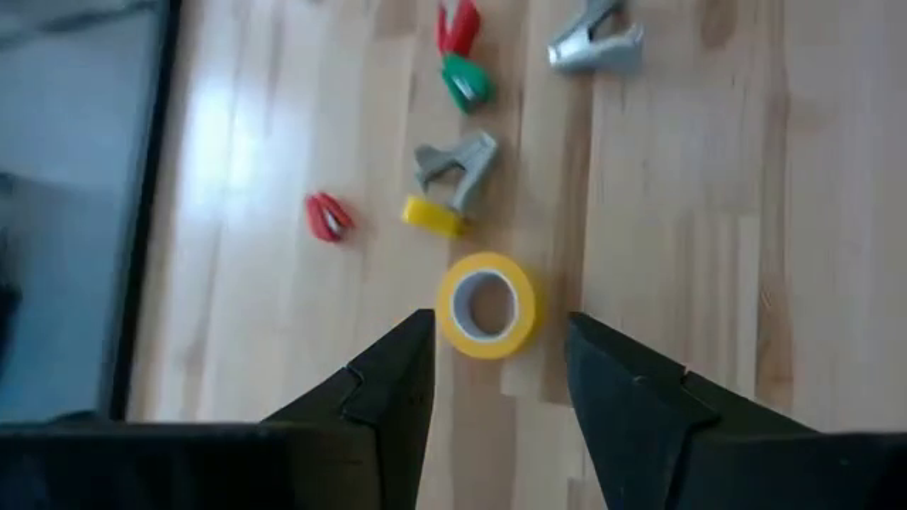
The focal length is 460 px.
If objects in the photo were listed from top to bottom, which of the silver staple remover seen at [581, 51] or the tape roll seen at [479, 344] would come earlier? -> The silver staple remover.
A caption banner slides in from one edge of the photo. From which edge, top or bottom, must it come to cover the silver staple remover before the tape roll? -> Top.
